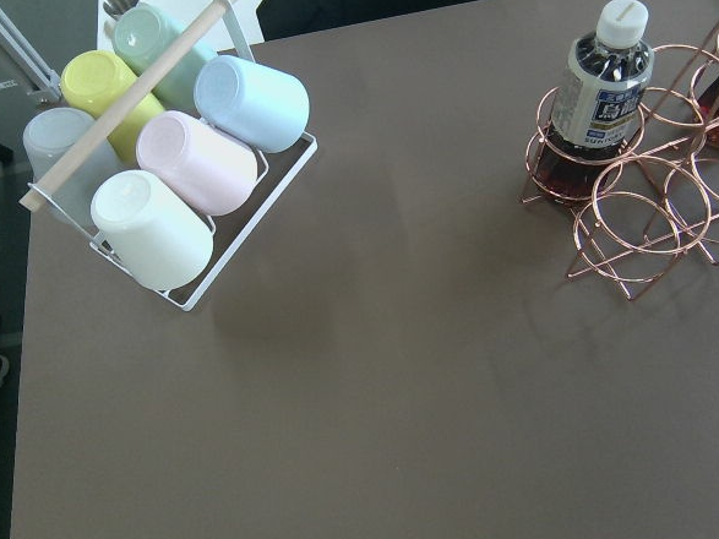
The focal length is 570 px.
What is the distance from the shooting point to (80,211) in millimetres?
479

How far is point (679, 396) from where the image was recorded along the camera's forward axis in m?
0.489

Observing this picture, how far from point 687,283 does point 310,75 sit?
453 millimetres

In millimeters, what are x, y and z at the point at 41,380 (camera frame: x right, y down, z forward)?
(-306, 106, 546)

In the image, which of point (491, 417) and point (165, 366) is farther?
point (165, 366)

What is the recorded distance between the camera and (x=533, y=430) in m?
0.489

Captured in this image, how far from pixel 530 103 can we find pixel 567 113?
0.177m

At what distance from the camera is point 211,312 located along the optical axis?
559 millimetres

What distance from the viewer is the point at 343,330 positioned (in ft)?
1.769

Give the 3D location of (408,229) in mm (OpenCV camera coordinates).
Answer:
(49, -40, 573)

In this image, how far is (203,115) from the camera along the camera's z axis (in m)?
0.478

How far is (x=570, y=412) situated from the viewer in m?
0.492

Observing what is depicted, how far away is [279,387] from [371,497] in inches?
4.95

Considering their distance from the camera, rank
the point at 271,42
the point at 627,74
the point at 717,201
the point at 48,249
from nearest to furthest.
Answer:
the point at 627,74, the point at 717,201, the point at 48,249, the point at 271,42

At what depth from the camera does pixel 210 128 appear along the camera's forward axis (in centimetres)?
47.3

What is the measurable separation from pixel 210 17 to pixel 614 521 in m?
0.534

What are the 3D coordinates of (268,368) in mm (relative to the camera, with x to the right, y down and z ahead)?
(-85, 92, 532)

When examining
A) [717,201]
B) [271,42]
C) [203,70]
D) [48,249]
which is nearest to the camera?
[203,70]

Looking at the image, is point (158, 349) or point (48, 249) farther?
point (48, 249)

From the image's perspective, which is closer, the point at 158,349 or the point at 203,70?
the point at 203,70

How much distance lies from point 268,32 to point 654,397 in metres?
0.587

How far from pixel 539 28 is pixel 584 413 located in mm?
434

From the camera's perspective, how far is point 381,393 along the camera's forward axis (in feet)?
1.684
